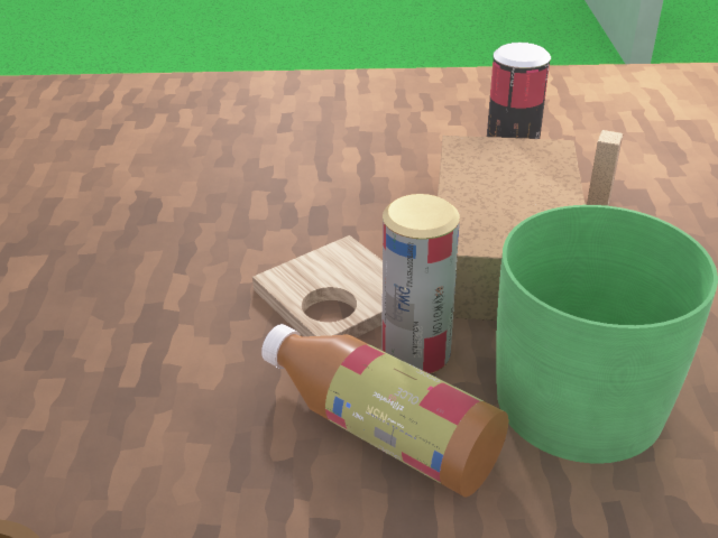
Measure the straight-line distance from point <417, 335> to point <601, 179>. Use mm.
296

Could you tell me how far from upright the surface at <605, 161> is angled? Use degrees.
0

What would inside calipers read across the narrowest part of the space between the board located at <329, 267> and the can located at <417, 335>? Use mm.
19

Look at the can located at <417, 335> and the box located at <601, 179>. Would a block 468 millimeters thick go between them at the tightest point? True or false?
false

